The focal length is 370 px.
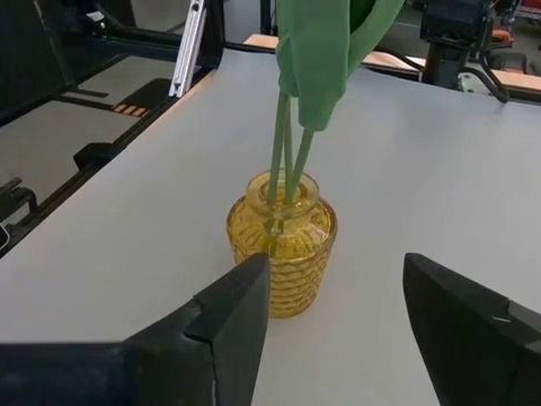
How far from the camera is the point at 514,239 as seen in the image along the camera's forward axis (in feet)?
1.057

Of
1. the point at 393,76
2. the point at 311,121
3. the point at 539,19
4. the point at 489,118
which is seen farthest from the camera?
the point at 539,19

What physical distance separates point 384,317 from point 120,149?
0.333 metres

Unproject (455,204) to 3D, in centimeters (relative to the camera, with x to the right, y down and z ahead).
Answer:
(19.1, 0.2, 35.8)

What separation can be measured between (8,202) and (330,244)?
272 millimetres

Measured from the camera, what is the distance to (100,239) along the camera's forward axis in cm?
32.8

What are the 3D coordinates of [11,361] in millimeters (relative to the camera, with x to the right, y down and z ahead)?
(-24, 15, 37)

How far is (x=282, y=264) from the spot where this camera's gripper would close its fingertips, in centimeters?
11.1

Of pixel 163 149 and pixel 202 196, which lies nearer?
pixel 202 196

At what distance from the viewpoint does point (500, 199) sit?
0.365 m

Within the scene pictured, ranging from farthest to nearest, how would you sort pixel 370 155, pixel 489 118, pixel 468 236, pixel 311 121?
pixel 489 118
pixel 370 155
pixel 468 236
pixel 311 121

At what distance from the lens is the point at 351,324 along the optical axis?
10.37 inches

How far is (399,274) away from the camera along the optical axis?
0.295 metres

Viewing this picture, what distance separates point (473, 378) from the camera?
66mm

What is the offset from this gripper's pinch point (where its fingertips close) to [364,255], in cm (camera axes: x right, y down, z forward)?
(6.2, 2.7, 20.4)

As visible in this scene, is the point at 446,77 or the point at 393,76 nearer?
the point at 446,77

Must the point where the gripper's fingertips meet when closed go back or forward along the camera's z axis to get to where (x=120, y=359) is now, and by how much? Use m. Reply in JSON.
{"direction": "back", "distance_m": 0.072}

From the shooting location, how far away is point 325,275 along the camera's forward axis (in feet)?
0.972

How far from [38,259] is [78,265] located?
33 millimetres

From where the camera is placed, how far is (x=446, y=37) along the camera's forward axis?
482mm

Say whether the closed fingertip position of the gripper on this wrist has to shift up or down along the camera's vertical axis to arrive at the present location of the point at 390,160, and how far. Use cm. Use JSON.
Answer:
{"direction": "up", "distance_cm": 6.8}

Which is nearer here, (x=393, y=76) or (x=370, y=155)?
(x=370, y=155)

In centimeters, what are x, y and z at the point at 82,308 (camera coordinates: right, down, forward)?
(-13.6, 7.7, 27.8)

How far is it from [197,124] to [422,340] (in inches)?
16.69

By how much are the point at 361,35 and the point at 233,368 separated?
0.086 m

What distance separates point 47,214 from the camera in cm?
35.0

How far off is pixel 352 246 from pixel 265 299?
235 mm
